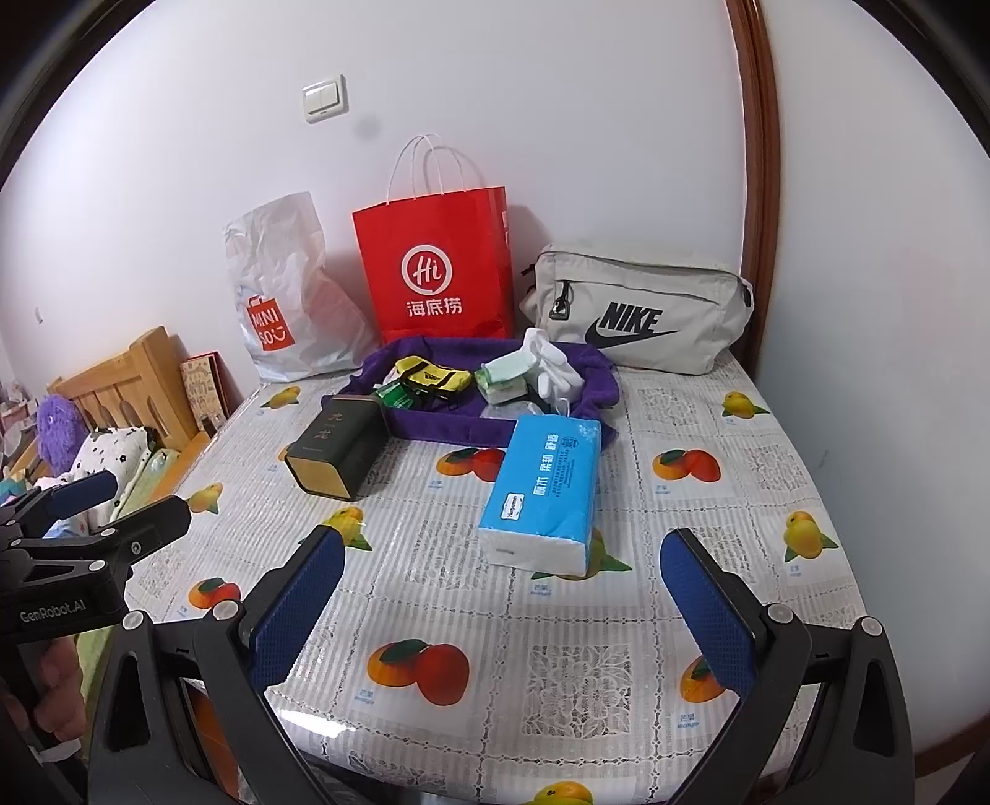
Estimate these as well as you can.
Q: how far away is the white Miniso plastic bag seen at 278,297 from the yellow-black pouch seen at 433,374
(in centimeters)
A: About 28.9 cm.
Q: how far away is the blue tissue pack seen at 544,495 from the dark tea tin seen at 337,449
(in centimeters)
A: About 22.4 cm.
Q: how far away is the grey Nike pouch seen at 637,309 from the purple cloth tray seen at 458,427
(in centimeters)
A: About 31.5 cm.
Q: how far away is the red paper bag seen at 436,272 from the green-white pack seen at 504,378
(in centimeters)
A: About 22.3 cm.
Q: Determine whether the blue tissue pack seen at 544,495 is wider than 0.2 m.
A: No.
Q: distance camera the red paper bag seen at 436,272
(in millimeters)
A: About 560 mm.
